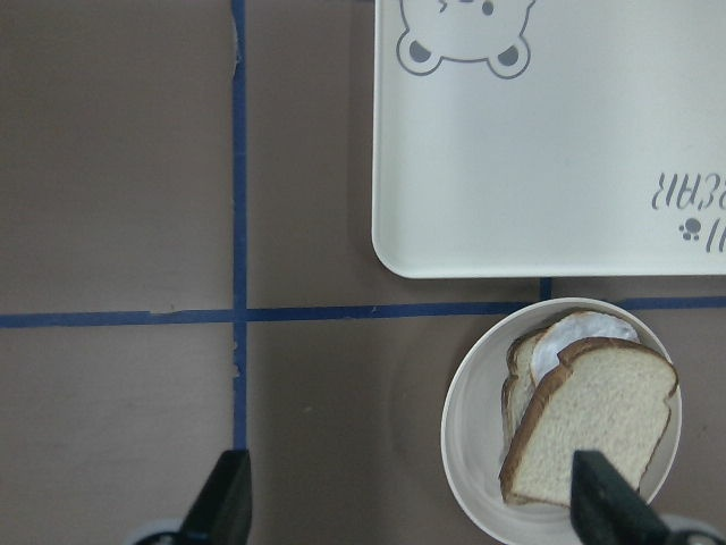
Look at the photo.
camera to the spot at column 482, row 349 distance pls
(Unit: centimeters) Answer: The spot at column 482, row 349 appears at a camera distance of 41.1 centimeters.
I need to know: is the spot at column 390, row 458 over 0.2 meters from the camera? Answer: yes
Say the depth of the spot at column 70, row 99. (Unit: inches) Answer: The distance from the camera to the spot at column 70, row 99 is 14.5 inches.
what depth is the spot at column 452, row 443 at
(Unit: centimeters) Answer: The spot at column 452, row 443 sits 40.6 centimeters from the camera.
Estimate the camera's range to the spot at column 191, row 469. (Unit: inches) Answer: The z-distance from the camera to the spot at column 191, row 469 is 15.5 inches.
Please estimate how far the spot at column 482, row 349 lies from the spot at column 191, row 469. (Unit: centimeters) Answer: The vector from the spot at column 482, row 349 to the spot at column 191, row 469 has a length of 23.9 centimeters.
